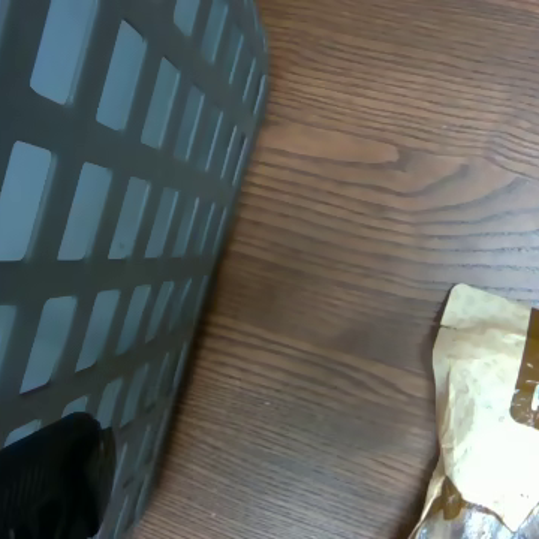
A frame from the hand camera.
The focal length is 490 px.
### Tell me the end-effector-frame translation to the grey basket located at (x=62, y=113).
left 2.6 in, then up 2.2 in, then forward 1.9 in

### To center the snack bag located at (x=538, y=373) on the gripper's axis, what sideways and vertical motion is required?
right 3.9 in, then down 3.1 in

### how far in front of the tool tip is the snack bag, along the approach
about 4.8 in

